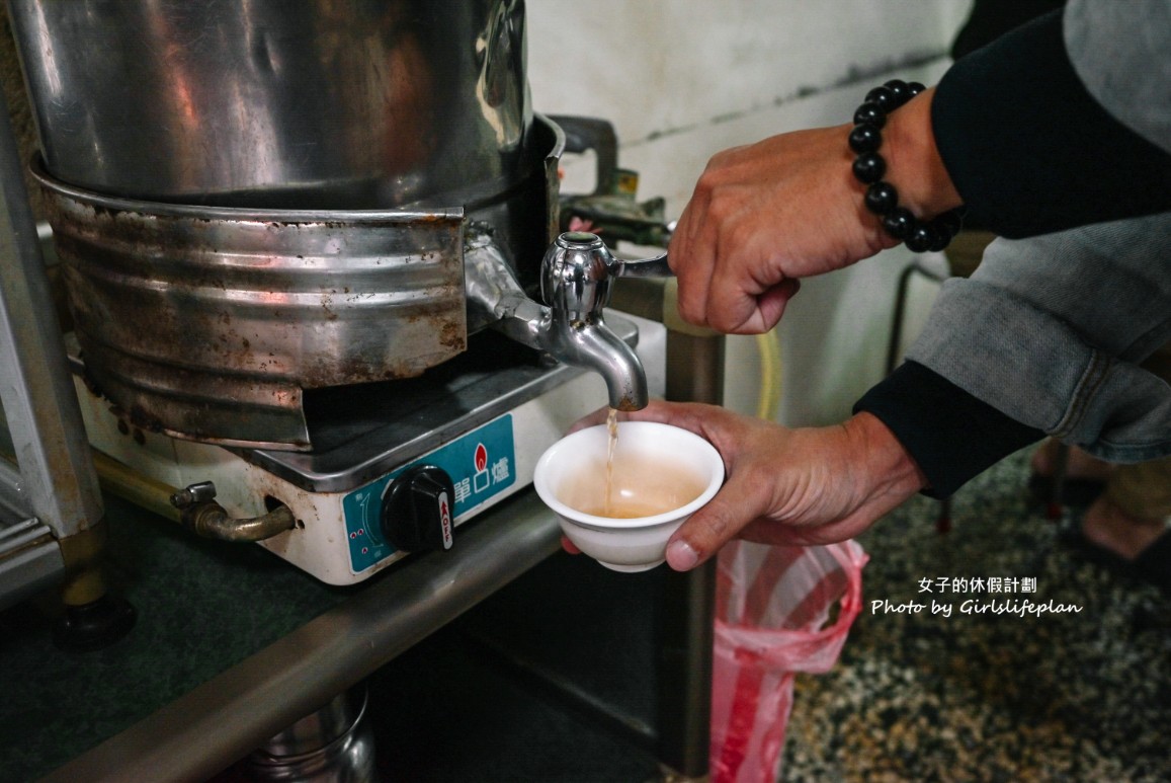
**Question:** camera to the black long-sleeve shirt cuff seen at column 942, row 426 distance pls
(in centimeters) Roughly is fine. Reply in plain English.
**Answer:** About 86 cm from the camera.

**Question:** Depth of the black beaded bracelet from the viewer in centimeters? Roughly is fine. Reply in plain English.
**Answer:** I'd estimate 66 cm.

**Question:** Need depth of the white ceramic bowl from the camera. (in centimeters) Roughly is fine. Reply in plain English.
**Answer:** Maybe 78 cm.

**Question:** Where along the depth axis is point column 202, row 199, counting from the camera in centimeters? Roughly is fine. Reply in plain English.
**Answer:** The depth is 67 cm.

